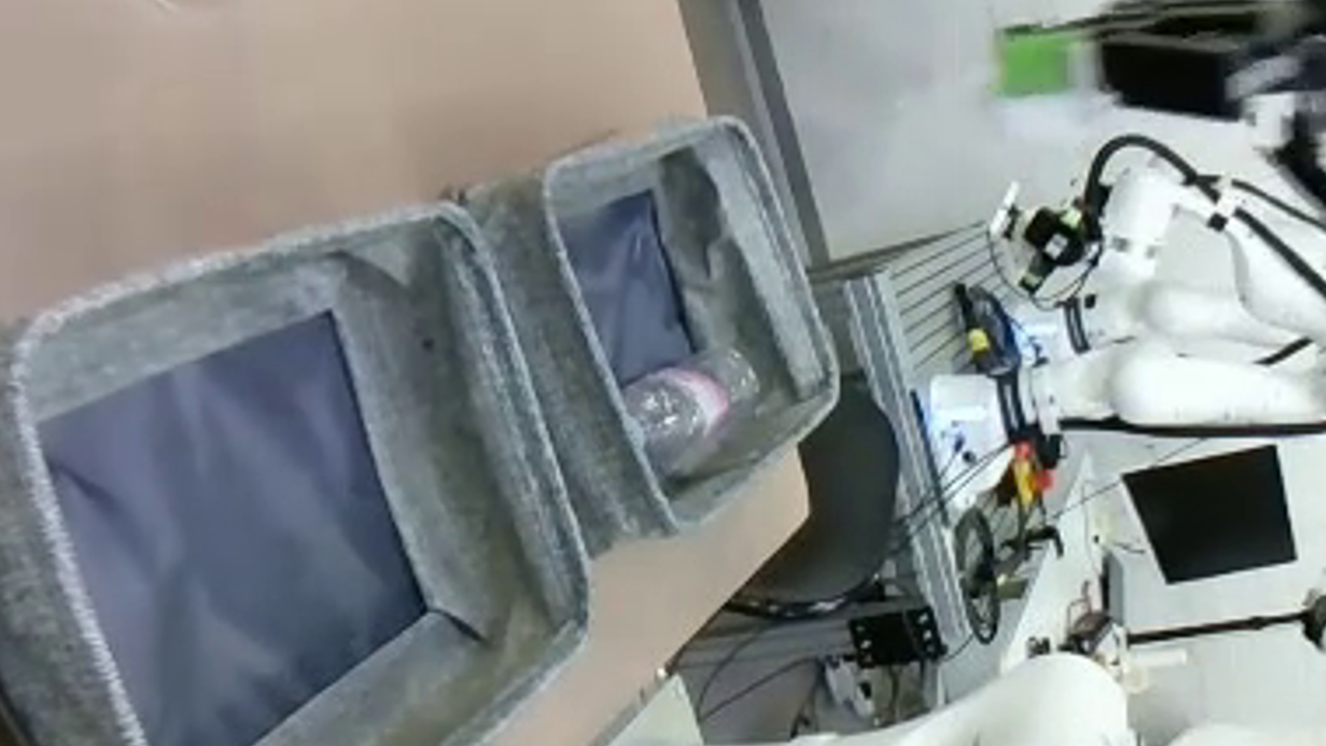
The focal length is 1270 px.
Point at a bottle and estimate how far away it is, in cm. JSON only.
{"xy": [683, 408], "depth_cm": 79.1}
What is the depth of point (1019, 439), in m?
2.107
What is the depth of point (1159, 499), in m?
2.974
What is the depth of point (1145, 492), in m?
2.977
